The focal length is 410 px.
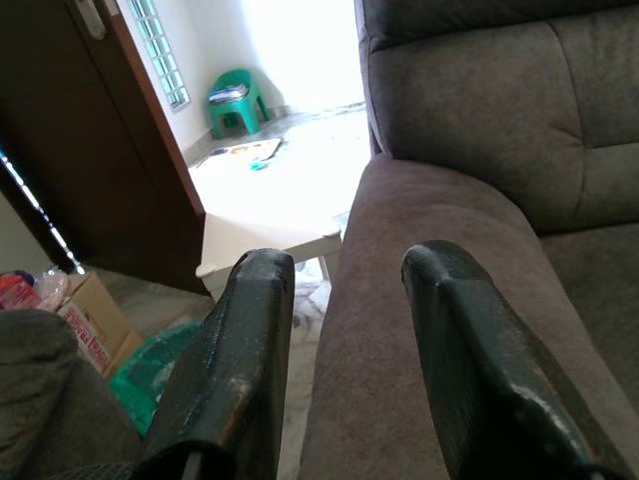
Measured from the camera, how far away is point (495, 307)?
0.07 m

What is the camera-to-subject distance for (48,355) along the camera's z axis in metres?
0.49

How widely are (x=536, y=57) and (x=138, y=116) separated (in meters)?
0.90

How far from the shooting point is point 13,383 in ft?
1.50

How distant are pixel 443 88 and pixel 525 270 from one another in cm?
31.3

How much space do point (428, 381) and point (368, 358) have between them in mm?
257

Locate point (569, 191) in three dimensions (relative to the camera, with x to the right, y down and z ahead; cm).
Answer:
(37.2, -6.8, 61.2)

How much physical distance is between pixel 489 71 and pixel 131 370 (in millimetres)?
862

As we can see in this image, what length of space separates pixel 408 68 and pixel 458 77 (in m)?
0.08

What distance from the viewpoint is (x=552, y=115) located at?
23.28 inches

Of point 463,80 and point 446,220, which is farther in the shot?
point 463,80

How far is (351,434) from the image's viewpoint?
0.941 ft

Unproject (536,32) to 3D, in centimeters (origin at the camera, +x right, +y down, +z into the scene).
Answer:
(30.8, -29.6, 58.7)

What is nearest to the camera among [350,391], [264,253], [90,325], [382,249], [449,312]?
[449,312]

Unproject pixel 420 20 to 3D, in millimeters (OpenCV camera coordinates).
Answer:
(145, -325, 608)

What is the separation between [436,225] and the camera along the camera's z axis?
1.619 feet

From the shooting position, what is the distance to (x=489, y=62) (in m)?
0.60

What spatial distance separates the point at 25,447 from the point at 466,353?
566 millimetres

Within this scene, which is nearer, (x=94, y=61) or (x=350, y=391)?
(x=350, y=391)

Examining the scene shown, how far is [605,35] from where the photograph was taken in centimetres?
57.3

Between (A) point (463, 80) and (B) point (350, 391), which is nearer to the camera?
(B) point (350, 391)

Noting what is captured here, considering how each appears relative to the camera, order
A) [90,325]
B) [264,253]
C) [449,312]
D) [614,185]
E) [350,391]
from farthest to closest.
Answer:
[90,325]
[614,185]
[350,391]
[264,253]
[449,312]

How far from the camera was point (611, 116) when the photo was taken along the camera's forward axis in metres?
0.58
